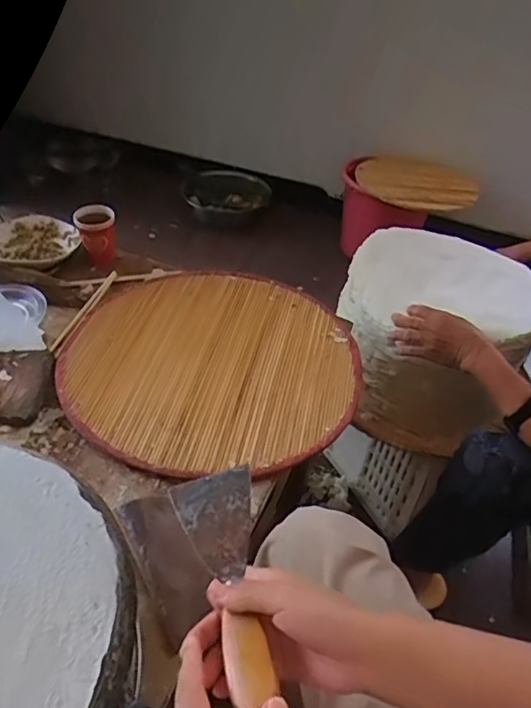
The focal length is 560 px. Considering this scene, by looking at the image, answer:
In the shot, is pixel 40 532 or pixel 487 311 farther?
pixel 487 311

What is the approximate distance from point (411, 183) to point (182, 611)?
1762mm

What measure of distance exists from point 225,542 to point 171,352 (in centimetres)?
47.9

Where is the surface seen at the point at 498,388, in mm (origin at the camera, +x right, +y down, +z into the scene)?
(334, 50, 803)

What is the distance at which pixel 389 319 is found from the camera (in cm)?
93.7

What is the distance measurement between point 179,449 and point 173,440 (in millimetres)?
17

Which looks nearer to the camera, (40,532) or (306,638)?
(306,638)

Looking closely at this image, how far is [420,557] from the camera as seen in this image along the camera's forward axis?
2.773 ft

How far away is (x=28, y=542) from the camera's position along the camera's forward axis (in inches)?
18.06

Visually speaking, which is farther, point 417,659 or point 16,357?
point 16,357

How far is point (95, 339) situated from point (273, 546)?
430mm

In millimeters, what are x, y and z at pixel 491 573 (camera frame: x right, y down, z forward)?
(448, 435, 1111)

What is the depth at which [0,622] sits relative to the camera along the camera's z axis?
15.95 inches

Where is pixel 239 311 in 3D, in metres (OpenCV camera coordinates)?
(-0.045, -0.073, 0.951)

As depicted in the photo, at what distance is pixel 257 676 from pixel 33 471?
0.290m

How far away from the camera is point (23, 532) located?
46.6 cm

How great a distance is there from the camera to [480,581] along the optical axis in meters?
1.120

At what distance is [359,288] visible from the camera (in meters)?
0.982

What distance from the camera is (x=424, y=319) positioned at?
0.897 m

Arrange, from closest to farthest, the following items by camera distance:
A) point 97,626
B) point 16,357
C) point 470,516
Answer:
point 97,626 → point 470,516 → point 16,357

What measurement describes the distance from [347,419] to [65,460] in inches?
14.80

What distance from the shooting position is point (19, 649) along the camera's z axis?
39.4 cm

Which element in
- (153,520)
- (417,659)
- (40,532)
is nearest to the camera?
(417,659)
